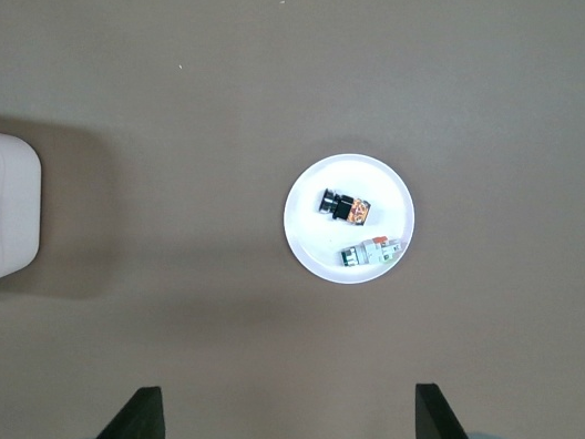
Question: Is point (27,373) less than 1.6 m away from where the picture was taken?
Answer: yes

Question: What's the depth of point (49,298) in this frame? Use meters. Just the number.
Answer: 0.671

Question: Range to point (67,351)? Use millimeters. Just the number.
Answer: 677

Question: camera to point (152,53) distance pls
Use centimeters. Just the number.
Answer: 62.3

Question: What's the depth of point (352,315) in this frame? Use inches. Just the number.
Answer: 25.0

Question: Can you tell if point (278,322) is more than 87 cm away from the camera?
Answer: no

